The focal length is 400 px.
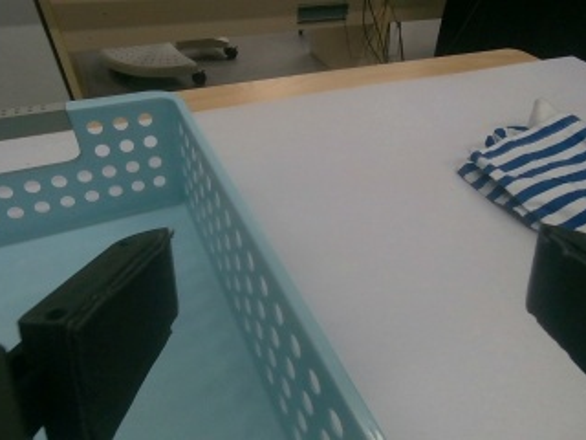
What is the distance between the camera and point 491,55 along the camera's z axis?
2.073ft

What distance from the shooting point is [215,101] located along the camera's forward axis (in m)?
0.466

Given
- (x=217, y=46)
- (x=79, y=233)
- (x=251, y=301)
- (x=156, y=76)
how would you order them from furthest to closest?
(x=217, y=46)
(x=156, y=76)
(x=79, y=233)
(x=251, y=301)

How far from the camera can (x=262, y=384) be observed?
202mm

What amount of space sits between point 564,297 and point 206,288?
200mm

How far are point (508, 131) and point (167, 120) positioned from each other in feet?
0.996

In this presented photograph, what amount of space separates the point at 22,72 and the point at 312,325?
1396mm

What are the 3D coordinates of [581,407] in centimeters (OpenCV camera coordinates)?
(15.1, 9.8, 20.0)

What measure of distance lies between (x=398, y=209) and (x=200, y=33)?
4.214 ft

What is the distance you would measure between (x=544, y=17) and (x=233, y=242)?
1376 millimetres

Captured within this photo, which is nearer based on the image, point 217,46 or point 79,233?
point 79,233

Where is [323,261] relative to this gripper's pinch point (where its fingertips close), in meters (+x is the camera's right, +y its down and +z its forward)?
(0.006, 0.020, 0.155)

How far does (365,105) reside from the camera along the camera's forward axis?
0.436 metres

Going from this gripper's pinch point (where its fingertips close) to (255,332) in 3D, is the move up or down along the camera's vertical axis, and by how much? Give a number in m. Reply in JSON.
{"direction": "down", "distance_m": 0.047}

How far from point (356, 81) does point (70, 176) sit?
388mm

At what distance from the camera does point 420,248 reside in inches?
10.99

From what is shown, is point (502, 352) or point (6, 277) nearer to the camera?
point (502, 352)

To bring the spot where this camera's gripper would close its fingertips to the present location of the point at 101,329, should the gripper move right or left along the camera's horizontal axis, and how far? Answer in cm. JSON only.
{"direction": "left", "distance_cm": 4.6}

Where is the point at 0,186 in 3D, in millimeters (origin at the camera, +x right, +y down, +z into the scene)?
(-175, -20, 244)

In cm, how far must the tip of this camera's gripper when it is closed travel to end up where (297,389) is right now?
7.2

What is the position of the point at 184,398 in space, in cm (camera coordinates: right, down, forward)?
(-5.3, 8.8, 19.7)

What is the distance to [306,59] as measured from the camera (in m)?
2.061

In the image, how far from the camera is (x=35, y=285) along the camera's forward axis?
24.2cm

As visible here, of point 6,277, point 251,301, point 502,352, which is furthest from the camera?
point 6,277

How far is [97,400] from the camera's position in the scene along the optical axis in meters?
0.065

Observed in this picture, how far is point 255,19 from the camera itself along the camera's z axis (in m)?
1.404

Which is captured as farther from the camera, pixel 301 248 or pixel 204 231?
pixel 301 248
